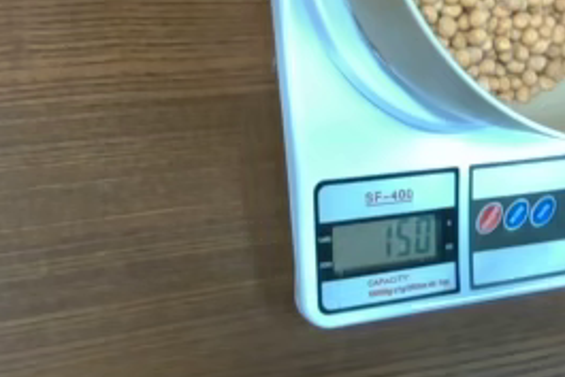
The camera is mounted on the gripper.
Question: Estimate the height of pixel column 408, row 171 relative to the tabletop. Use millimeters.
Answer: 22 mm

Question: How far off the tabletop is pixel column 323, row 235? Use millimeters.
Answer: 20 mm

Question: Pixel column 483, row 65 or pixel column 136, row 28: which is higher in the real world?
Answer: pixel column 483, row 65

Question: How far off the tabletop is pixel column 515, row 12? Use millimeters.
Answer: 58 mm

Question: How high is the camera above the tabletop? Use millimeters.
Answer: 276 mm

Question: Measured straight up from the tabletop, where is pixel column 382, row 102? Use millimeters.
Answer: 32 mm

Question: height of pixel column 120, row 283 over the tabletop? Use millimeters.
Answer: 0 mm

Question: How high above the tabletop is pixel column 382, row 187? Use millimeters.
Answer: 22 mm

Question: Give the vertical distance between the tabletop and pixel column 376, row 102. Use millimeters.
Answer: 29 mm

